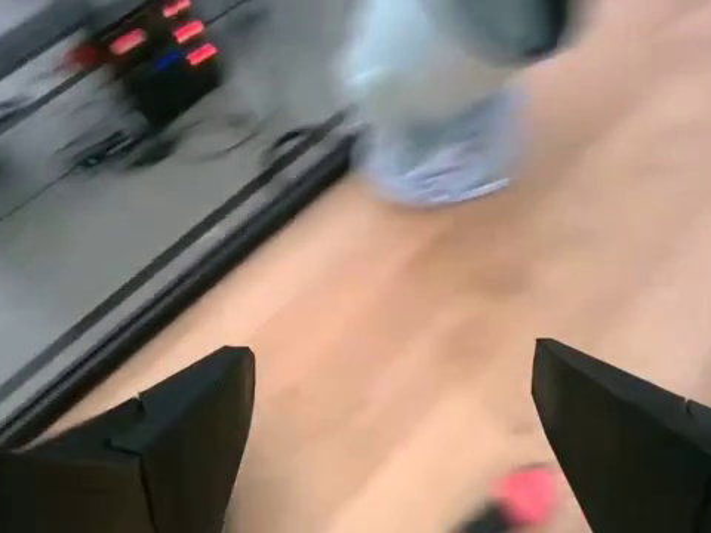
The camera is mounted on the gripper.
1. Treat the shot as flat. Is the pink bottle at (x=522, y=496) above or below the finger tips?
below
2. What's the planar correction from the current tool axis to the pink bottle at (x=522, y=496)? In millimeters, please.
76 mm to the right, 131 mm down
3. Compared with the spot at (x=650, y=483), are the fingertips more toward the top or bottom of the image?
top
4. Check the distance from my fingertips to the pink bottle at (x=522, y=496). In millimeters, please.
roughly 175 mm
